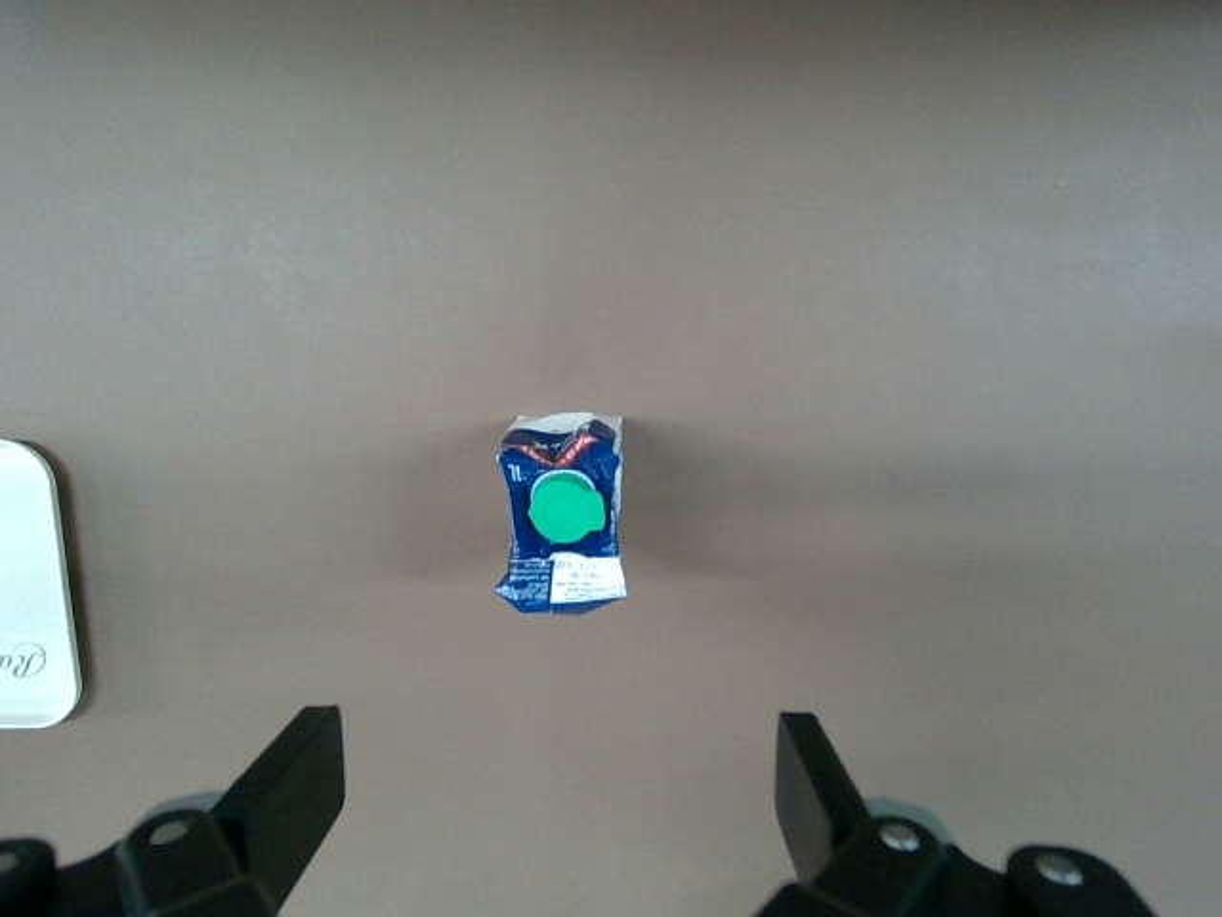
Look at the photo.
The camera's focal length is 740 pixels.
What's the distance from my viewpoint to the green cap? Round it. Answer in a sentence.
By my estimate, the green cap is 0.34 m from the camera.
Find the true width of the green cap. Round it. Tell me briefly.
Width-wise, the green cap comes in at 0.03 m.
